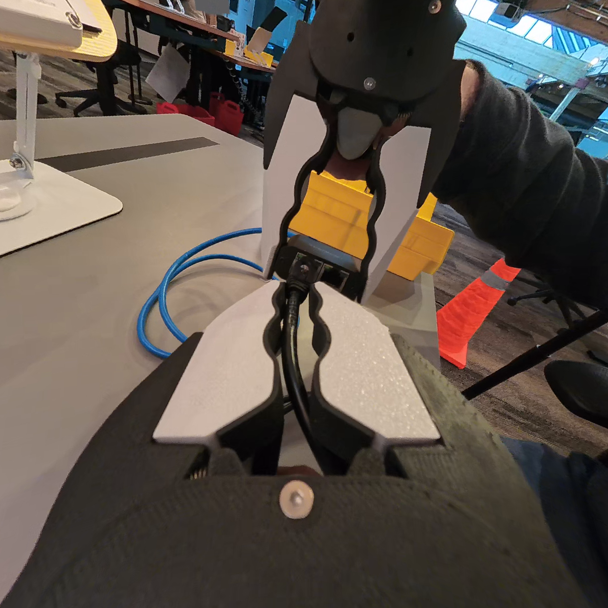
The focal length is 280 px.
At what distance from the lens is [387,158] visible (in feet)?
0.504

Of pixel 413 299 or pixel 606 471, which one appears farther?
pixel 413 299

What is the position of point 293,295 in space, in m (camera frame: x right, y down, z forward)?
(-0.005, -0.004, 0.124)

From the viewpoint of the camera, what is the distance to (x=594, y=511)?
232 mm

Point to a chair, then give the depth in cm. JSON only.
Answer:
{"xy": [589, 388], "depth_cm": 28.5}

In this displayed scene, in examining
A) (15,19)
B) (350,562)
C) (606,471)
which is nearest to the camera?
(350,562)

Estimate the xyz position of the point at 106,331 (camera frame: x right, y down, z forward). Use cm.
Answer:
(-17.0, 2.4, 23.3)

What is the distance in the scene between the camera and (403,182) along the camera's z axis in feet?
0.511

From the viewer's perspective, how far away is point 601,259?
0.897 ft

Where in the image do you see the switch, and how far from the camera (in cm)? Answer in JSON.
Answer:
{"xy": [320, 263], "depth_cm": 15.7}

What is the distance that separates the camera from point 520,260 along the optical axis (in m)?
0.313

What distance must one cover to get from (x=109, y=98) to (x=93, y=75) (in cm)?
210.5

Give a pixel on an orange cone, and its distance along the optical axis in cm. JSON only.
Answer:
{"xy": [475, 306], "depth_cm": 134.7}

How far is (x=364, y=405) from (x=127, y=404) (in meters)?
0.060

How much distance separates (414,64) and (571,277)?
29.3 centimetres

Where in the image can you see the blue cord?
[167,281]

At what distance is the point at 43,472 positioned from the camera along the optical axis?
157mm

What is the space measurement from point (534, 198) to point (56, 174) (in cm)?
56.2

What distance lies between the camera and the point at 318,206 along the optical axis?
0.436 meters

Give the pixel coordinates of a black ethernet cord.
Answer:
[291, 335]

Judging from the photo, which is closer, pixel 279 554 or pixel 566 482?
pixel 279 554

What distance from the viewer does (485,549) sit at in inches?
1.71
